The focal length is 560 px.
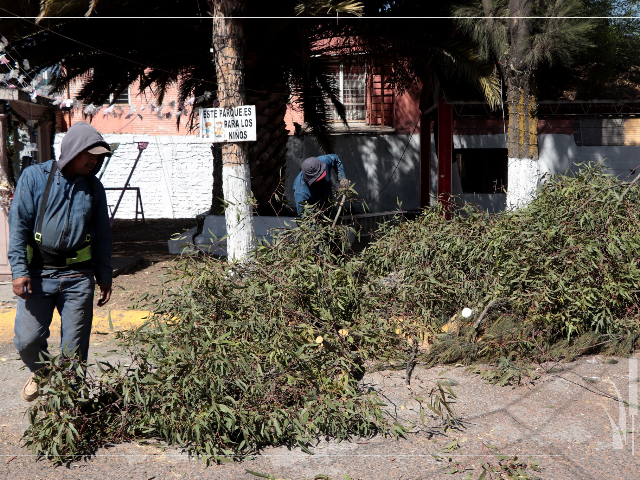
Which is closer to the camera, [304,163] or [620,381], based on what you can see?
[620,381]

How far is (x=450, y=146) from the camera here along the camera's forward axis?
10993 mm

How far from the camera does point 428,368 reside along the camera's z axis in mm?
4411

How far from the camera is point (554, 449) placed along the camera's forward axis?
3.15m

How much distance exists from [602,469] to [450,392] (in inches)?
34.3

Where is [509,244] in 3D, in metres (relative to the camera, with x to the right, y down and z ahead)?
(1.59, 0.04, 4.64)

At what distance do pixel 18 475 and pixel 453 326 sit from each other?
317cm

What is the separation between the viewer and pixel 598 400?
148 inches

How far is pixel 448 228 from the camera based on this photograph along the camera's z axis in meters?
4.96

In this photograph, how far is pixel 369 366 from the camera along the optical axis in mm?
4271

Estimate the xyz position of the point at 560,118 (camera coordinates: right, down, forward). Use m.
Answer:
(5.47, -2.76, 12.57)

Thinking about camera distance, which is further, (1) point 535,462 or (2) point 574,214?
(2) point 574,214

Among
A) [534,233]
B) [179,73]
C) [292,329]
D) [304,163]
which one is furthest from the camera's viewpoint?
[179,73]

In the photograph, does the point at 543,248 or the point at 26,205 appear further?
the point at 543,248

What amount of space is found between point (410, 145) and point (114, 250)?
8667 millimetres

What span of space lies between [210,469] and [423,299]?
2.29m

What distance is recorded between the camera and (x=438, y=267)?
4.72 metres

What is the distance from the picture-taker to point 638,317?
4628 millimetres

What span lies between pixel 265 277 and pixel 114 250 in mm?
6067

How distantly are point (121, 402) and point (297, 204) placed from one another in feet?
11.1

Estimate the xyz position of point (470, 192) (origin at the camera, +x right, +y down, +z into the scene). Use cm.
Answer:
(368, -116, 1359)

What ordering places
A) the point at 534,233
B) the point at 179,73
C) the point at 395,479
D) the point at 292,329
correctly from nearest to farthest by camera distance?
the point at 395,479
the point at 292,329
the point at 534,233
the point at 179,73

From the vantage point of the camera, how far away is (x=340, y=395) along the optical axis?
3.47 metres
